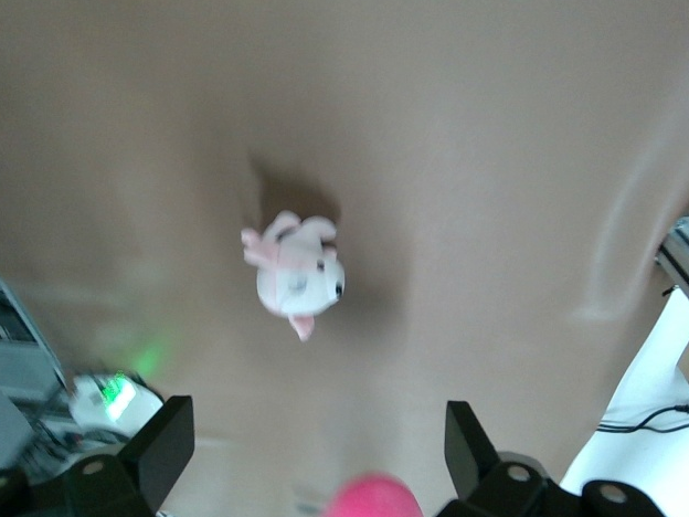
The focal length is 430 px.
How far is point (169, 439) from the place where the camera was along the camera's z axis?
13.1 centimetres

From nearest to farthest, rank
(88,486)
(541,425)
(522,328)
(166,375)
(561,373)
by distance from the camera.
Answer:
(88,486) < (522,328) < (561,373) < (541,425) < (166,375)

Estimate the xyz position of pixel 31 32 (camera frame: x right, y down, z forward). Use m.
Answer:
(-0.393, -0.284, 0.540)

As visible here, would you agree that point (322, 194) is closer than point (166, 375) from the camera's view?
Yes

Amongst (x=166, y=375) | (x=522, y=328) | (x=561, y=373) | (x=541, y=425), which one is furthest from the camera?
(x=166, y=375)

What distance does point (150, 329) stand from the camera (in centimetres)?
85.8

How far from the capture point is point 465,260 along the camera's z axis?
2.121 feet

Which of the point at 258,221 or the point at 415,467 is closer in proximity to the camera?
the point at 258,221

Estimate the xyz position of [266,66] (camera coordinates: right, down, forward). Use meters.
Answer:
(-0.095, -0.233, 0.522)

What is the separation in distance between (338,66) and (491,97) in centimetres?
18.5

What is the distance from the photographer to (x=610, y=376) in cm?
73.9

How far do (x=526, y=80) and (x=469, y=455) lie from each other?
0.48 m

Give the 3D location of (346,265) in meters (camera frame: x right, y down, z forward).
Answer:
(0.002, 0.012, 0.685)

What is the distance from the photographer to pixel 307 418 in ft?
3.15

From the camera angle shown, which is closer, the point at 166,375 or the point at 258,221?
the point at 258,221

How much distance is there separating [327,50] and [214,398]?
78.0cm

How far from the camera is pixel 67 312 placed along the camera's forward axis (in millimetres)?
867

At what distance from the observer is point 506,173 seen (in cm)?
55.7

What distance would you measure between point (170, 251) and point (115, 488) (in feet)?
2.22

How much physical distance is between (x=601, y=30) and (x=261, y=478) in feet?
4.02

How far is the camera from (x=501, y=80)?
0.49m

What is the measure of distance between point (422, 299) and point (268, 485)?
0.82 meters

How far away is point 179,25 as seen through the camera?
1.670ft
